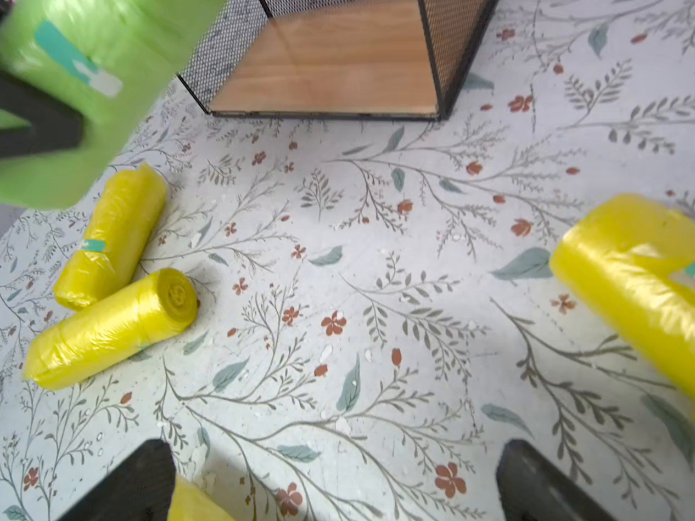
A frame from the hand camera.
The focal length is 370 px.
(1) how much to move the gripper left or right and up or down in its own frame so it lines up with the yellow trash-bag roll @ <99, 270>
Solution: Left 208 millimeters; down 68 millimeters
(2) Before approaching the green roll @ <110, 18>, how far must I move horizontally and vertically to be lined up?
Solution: Left 87 millimeters; up 100 millimeters
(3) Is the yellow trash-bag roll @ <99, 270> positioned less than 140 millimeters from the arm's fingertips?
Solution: No
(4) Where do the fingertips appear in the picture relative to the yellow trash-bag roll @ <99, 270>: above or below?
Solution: Below
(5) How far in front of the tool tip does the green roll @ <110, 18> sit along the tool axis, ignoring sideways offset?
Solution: Around 100 millimeters
